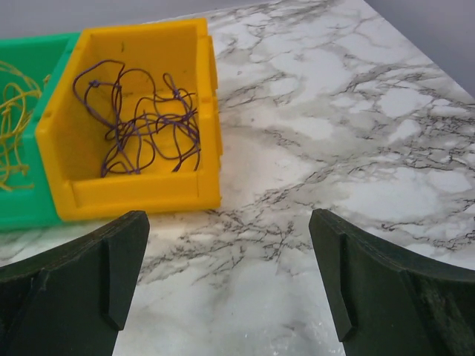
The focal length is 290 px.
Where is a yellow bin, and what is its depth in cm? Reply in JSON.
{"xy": [177, 47], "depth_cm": 28.7}
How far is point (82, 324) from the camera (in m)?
0.088
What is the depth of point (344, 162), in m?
0.261
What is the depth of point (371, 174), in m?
0.252
